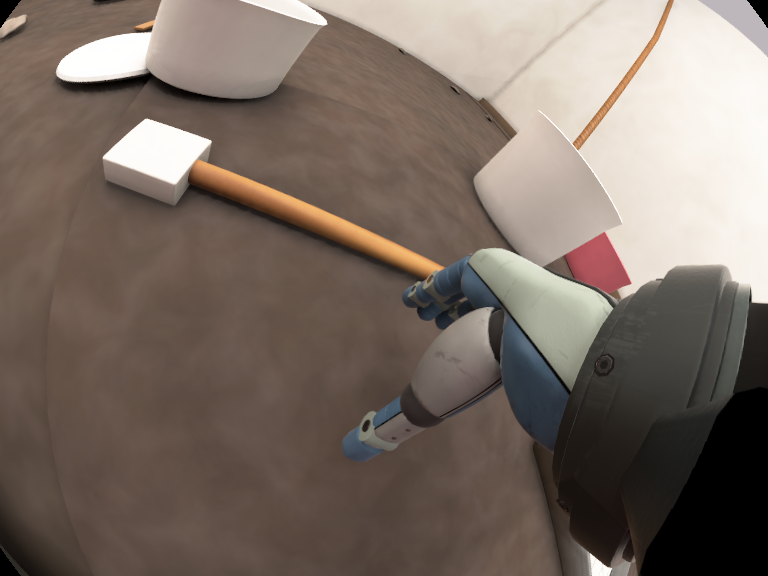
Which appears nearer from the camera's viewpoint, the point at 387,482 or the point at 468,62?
the point at 387,482

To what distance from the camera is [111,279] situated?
124mm

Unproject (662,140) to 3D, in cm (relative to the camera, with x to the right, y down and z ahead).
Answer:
(181.9, -96.3, 97.6)

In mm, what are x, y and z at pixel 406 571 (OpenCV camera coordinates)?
(17, 219, 135)

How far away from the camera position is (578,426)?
34 millimetres

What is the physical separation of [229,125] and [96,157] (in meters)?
0.155

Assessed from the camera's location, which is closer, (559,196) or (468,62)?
(559,196)

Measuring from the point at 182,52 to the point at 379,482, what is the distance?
1.488 feet

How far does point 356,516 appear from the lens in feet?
0.481

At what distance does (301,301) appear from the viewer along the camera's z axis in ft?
0.680

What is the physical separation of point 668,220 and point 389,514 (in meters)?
2.061

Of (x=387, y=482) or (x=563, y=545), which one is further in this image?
(x=563, y=545)

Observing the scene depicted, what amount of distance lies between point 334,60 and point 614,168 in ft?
6.093

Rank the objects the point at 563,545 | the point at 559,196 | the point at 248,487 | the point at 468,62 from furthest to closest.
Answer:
the point at 468,62, the point at 559,196, the point at 563,545, the point at 248,487

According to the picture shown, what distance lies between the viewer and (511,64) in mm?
1667

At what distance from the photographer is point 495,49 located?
152.2 centimetres

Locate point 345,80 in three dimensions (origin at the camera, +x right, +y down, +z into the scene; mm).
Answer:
(-88, -475, 513)

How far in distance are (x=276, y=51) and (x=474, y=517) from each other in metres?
0.538

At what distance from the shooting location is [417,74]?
1068 mm

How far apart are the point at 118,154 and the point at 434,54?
2.223 metres

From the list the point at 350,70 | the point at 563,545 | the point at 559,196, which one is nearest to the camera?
the point at 563,545

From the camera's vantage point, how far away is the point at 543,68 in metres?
1.562

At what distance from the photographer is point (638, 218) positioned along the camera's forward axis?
1.223m
